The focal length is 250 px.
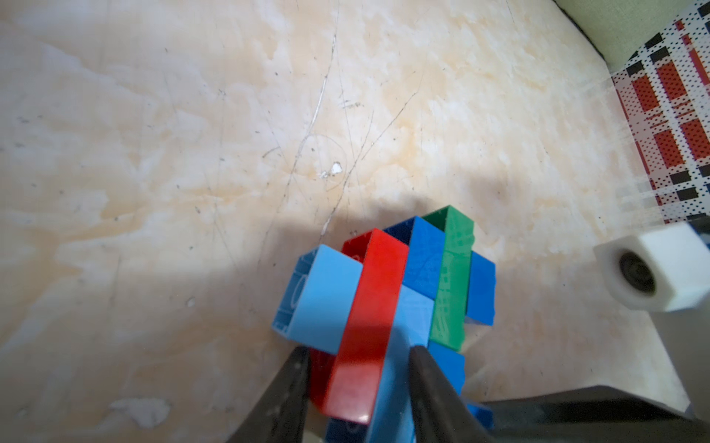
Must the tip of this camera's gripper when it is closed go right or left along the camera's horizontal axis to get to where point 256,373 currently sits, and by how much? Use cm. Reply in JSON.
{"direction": "left", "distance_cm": 4.1}

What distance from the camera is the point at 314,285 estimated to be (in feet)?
0.287

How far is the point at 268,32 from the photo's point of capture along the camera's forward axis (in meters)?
0.138

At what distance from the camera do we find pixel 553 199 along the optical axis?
0.830ft

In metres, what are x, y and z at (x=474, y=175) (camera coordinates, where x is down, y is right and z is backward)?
(-0.032, 0.092, -0.198)

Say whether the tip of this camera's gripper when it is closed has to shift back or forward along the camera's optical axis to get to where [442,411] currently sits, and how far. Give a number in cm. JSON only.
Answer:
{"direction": "back", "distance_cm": 3.2}

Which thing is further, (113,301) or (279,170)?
(279,170)

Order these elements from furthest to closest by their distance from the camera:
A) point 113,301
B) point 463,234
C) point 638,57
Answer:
1. point 638,57
2. point 463,234
3. point 113,301

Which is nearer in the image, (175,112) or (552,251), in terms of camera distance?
(175,112)

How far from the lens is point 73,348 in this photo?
7.8 cm

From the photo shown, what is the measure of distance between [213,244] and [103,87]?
70 millimetres

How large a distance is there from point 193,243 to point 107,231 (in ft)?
0.085

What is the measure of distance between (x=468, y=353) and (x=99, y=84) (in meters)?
0.218

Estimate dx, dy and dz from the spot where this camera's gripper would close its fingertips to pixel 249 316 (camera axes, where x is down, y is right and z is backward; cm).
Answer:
(-1.3, -4.5, -0.7)

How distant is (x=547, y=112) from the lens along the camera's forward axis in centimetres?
29.6

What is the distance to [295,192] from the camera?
12.4 cm

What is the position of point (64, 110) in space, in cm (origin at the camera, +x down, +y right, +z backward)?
(-3.7, -10.6, -9.0)

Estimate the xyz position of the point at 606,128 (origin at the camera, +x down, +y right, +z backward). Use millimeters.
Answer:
(-134, 391, -393)

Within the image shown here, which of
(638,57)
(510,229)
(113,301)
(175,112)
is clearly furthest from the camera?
(638,57)

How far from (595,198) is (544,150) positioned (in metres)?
0.110

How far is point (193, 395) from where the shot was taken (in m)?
0.089

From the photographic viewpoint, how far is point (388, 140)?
163mm

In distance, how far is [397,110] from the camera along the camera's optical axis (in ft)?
0.568

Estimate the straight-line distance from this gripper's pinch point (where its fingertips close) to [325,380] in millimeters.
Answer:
15

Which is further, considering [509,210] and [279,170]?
[509,210]

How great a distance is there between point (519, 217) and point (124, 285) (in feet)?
0.842

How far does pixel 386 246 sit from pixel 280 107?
0.089 m
